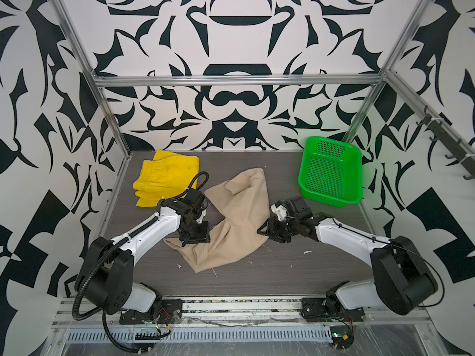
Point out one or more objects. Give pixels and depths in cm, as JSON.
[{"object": "white slotted cable duct", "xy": [253, 332], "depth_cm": 72.1}, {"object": "small green-lit electronics board", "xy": [342, 338], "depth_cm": 71.4}, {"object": "aluminium base rail", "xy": [164, 310], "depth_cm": 75.0}]
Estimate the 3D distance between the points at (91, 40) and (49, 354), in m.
1.060
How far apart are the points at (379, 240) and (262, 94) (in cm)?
76.5
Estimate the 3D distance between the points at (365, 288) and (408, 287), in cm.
11.6
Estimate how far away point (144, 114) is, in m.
1.099
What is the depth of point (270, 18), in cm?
79.9
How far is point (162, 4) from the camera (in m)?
0.765
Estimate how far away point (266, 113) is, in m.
1.117
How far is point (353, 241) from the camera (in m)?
0.530
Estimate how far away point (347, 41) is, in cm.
85.9
